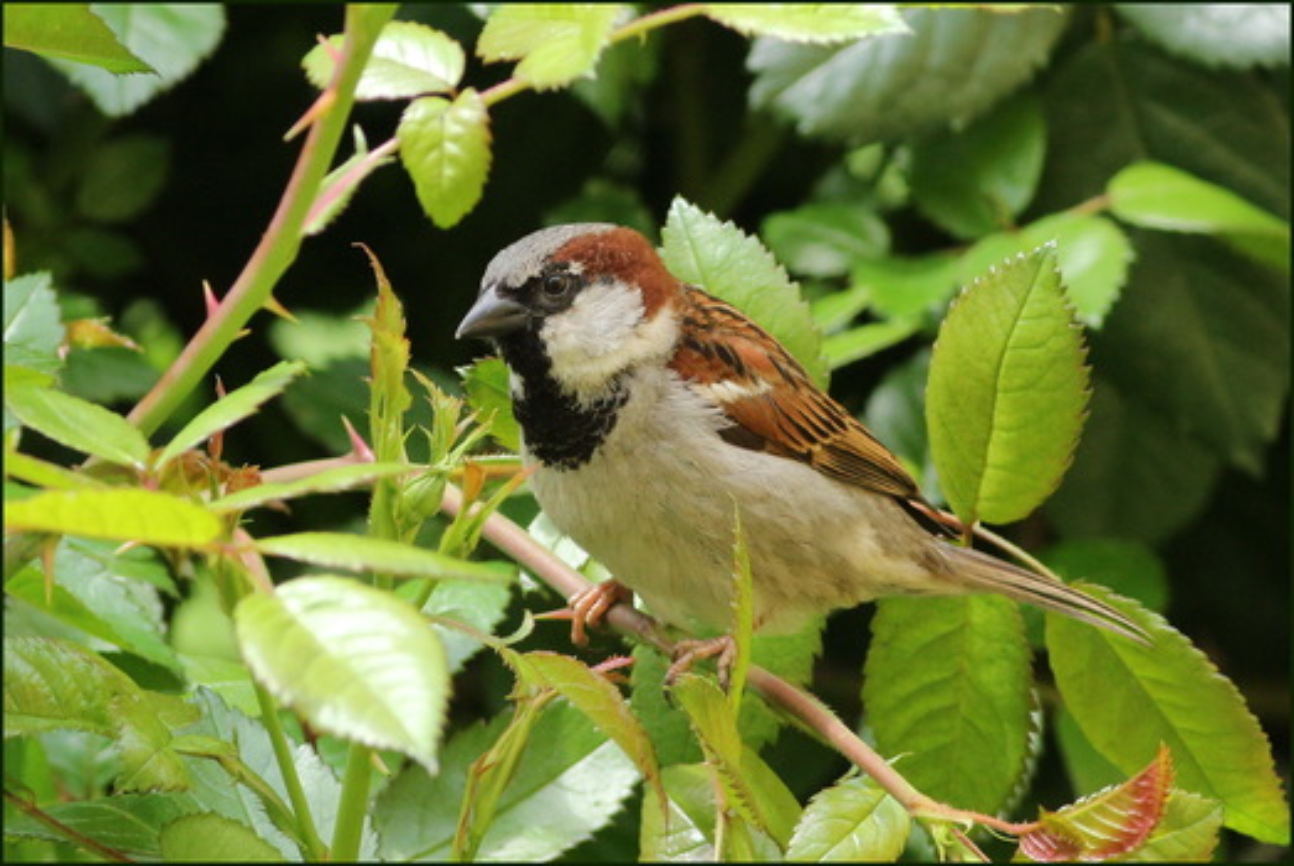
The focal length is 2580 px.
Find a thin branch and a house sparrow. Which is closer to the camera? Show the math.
Thin branch: at (758, 674), depth ≈ 43.3 cm
House sparrow: at (711, 451), depth ≈ 52.7 cm
Compare the depths: 43.3 < 52.7
Closer to the camera: thin branch
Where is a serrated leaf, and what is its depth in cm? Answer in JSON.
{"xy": [904, 72], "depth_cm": 64.2}
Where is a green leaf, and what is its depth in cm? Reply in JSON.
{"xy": [1005, 392], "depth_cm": 42.7}
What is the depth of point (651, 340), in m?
0.54
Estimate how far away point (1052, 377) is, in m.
0.42
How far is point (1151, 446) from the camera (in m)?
0.70
